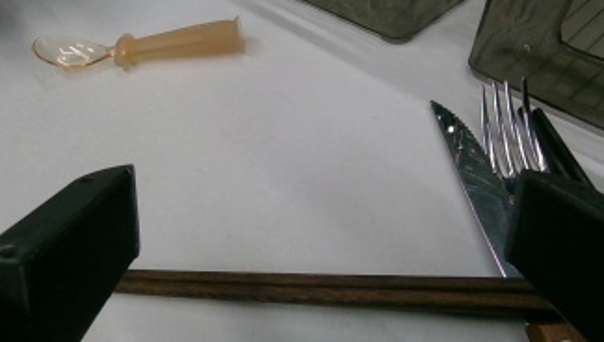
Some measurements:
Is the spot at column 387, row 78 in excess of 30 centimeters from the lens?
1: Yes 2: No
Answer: 2
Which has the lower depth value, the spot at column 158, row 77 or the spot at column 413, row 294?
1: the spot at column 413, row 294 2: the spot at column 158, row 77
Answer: 1
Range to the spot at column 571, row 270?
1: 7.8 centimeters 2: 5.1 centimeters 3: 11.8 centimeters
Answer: 1
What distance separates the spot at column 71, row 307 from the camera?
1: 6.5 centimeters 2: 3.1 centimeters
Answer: 1
